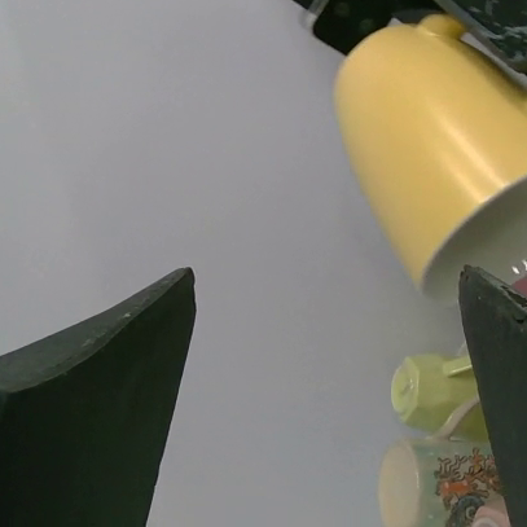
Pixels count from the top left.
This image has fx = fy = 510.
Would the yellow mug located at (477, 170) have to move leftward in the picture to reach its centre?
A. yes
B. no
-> A. yes
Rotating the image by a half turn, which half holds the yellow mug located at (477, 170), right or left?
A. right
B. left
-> B. left
